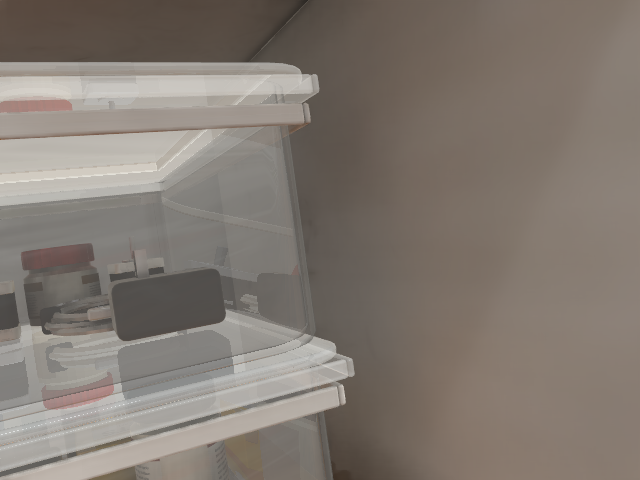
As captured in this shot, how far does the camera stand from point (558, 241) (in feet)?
0.720

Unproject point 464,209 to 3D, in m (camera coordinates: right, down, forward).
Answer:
(0.069, -0.014, 0.266)

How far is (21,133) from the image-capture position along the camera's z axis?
190mm

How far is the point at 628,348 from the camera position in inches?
7.80

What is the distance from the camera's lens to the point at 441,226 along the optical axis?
28.4 cm

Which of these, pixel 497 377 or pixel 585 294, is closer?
pixel 585 294

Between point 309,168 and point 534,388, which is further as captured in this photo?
point 309,168

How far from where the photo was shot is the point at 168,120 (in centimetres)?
21.1

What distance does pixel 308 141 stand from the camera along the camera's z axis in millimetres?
410

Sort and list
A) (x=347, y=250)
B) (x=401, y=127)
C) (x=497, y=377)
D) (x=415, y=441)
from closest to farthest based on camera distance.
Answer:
(x=497, y=377)
(x=401, y=127)
(x=415, y=441)
(x=347, y=250)

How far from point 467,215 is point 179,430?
6.21 inches

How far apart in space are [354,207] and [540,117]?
0.521ft

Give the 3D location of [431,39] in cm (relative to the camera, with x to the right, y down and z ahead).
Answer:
(5.4, -9.7, 27.1)

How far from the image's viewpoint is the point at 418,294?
310 millimetres

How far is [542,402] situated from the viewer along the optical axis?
238mm

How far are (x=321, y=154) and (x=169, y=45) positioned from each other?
6.08 inches

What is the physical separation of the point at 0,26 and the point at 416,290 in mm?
310

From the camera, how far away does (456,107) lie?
26.2 cm

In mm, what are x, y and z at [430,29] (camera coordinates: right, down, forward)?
(53, -102, 271)

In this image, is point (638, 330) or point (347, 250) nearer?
point (638, 330)

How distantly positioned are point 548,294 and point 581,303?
1.6cm

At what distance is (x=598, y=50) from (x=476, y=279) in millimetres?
113

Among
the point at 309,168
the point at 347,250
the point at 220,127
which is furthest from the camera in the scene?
the point at 309,168
